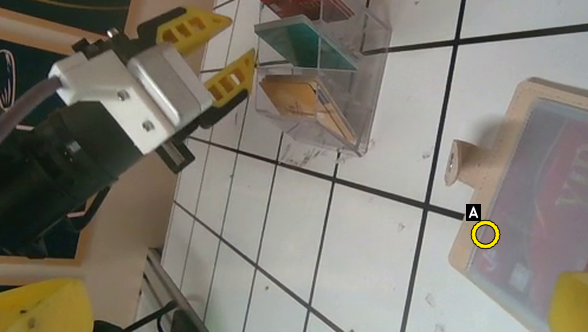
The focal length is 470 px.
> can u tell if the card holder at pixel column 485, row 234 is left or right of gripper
right
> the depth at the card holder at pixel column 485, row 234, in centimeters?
approx. 23.2 cm
